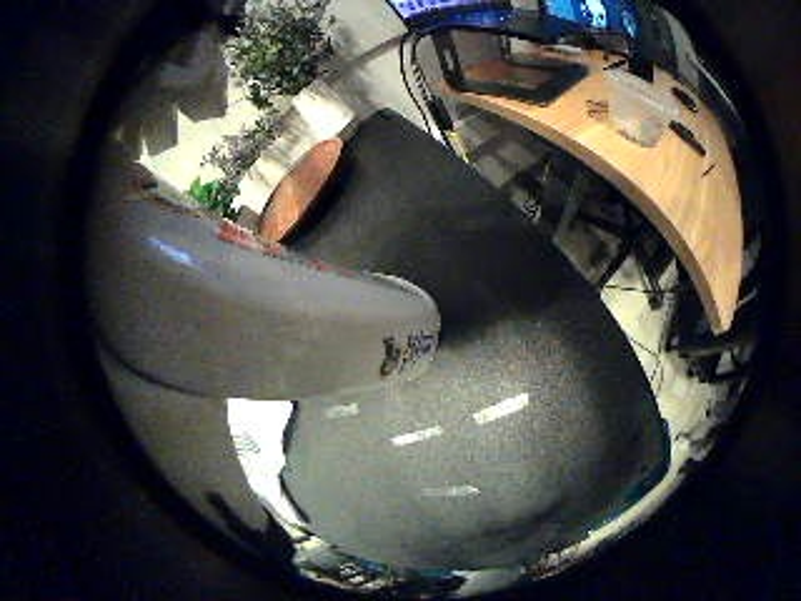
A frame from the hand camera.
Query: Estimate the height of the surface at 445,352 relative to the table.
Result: 0 mm.
